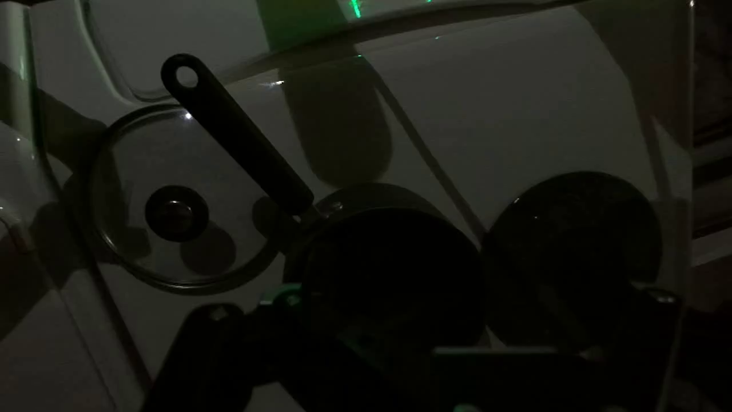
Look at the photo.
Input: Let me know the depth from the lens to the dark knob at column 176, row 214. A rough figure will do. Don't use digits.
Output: fifteen inches
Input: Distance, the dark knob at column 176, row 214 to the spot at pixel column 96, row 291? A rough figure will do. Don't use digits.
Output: six inches
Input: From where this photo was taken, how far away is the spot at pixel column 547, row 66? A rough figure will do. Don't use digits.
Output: eighteen inches
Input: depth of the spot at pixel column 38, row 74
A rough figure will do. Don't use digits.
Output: seventeen inches
